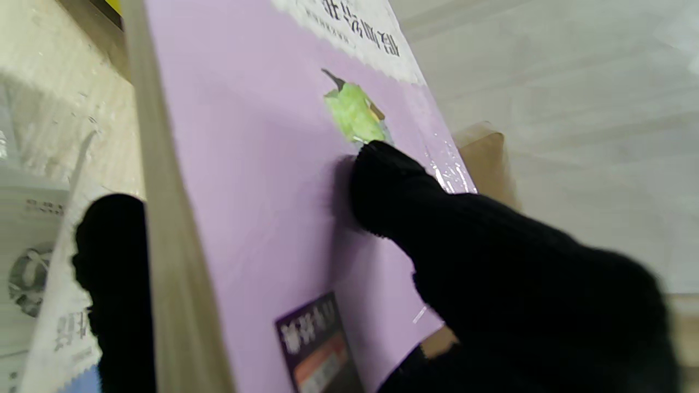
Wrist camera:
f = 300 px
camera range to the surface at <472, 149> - 50.4 centimeters
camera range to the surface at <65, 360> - 16.5 centimeters
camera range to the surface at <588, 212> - 41.6 centimeters
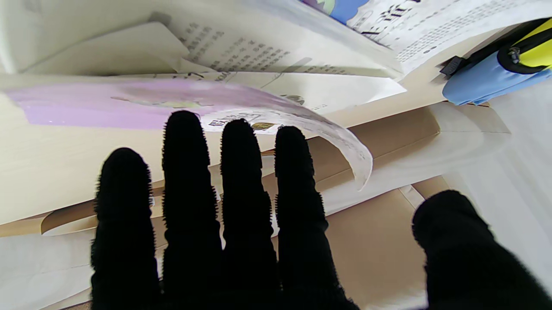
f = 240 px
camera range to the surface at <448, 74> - 36.5 centimeters
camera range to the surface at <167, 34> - 9.8 centimeters
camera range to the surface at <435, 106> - 65.7 centimeters
